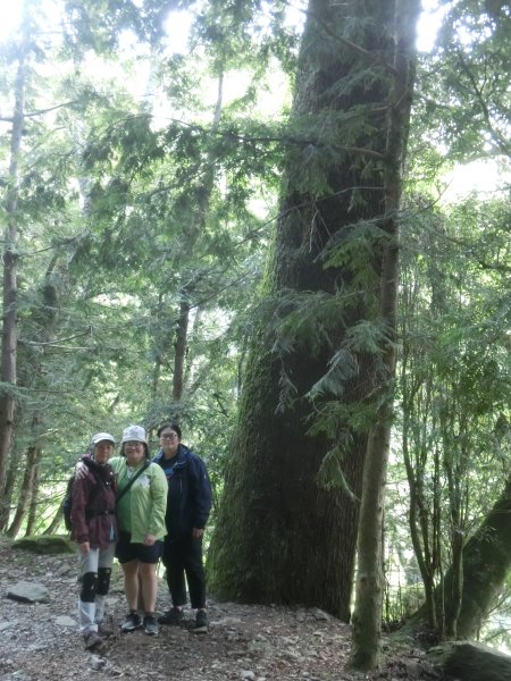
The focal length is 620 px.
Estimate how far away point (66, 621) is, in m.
5.605
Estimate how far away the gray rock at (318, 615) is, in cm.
597.7
